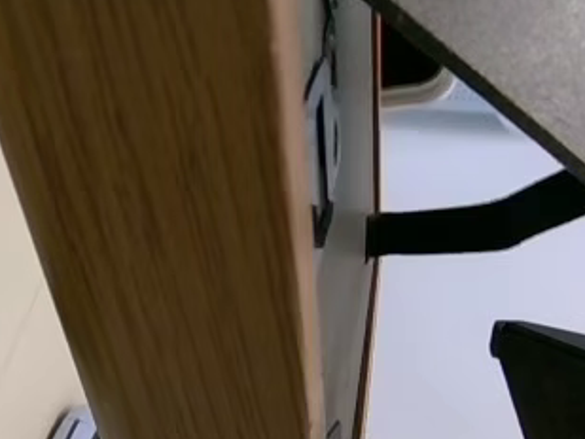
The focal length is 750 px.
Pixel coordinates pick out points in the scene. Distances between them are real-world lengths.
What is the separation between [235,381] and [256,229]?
20 mm

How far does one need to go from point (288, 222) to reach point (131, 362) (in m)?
0.025

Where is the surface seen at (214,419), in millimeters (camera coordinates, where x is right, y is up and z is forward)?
(-9, -23, 83)

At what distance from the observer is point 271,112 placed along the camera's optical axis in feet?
0.211

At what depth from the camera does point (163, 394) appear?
0.266 ft

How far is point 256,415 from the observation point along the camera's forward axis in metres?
0.083

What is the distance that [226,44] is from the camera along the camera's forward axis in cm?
6.2

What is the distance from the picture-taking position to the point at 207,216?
69mm

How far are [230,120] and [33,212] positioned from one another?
22 millimetres

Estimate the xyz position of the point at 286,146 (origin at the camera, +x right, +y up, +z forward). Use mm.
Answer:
(-1, 6, 66)

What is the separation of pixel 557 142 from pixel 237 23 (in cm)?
6.6

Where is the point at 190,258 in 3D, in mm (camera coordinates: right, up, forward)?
(-10, -4, 72)

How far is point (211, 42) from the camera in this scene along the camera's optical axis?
0.062 meters

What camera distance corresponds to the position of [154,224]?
2.75 inches

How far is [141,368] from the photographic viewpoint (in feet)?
0.259

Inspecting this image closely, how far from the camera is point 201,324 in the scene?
75 millimetres

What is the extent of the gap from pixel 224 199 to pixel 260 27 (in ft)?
0.051
